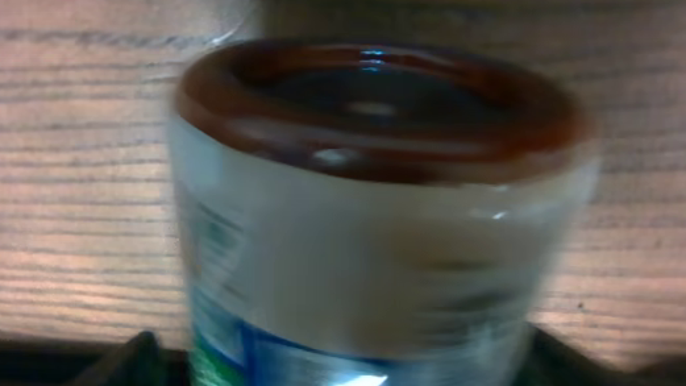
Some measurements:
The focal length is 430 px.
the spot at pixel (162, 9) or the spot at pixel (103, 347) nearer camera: The spot at pixel (162, 9).
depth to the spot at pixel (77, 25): 10.3 cm.
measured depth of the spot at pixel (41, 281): 14.5 cm.
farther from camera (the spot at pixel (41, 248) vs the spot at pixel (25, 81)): The spot at pixel (41, 248).
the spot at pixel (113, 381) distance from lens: 6.6 cm.
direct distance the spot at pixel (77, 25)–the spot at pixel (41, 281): 9.3 cm.
